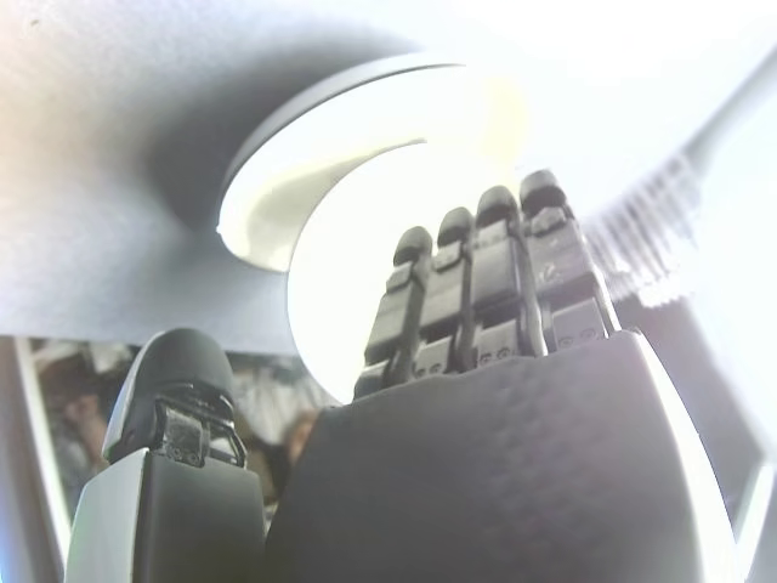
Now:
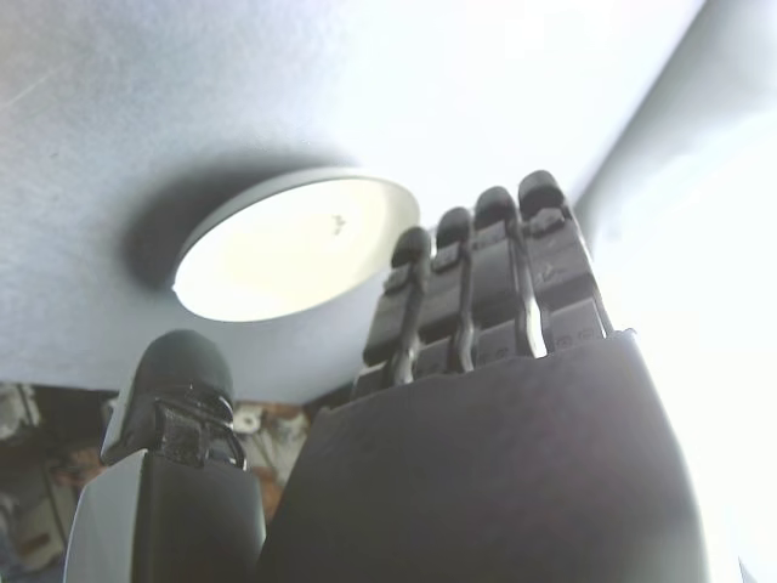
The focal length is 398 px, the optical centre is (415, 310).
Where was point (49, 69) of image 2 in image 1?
out of view
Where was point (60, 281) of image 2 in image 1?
[82, 220]
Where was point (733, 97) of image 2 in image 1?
out of view
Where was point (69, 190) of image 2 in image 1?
[69, 85]
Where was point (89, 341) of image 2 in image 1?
[130, 293]
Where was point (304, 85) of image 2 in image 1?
out of view
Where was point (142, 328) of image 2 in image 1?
[188, 278]
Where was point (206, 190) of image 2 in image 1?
[254, 90]
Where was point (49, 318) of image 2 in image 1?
[78, 267]
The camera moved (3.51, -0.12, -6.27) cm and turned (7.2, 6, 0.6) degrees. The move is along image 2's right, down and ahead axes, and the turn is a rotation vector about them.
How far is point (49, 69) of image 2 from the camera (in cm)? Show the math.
Match in image 1: out of view, so can't triangulate
Depth by eye ≈ 14.4 cm
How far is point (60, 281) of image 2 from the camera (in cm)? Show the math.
Match in image 1: (82, 220)
Lens distortion: small
Corrected for the turn = (82, 220) rotated by (-7.2, -6, -0.6) degrees = (12, 269)
Shift in x = 12 - 60 = -48 px
Pixels from centre = 12 - 415 = -403 px
Depth = (focal length * move right - pixels from centre * move ahead) / shift = (398 * 3.51 - (-403) * (-6.27)) / (-48) = (1396.98 - 2526.81) / (-48) = -1129.83 / (-48) = 23.5 cm
